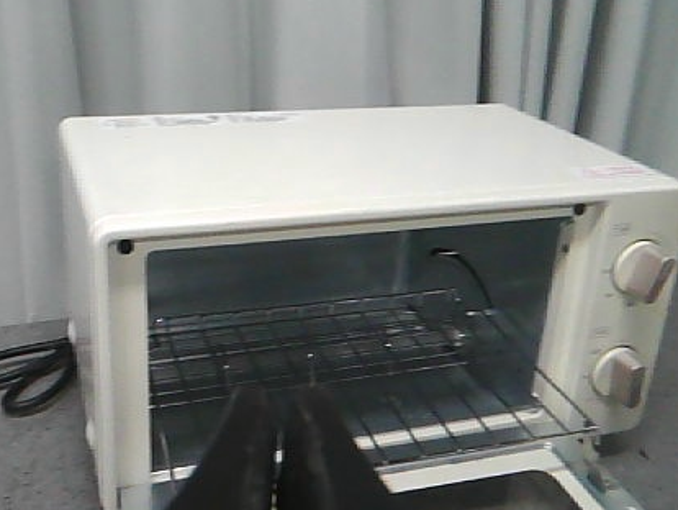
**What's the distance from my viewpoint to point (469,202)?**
approximately 44 centimeters

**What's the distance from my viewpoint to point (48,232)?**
approximately 64 centimeters

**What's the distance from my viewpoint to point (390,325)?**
approximately 66 centimeters

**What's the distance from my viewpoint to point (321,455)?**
approximately 9 centimeters

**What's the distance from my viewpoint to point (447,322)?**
approximately 64 centimeters

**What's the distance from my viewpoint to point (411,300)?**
approximately 68 centimeters

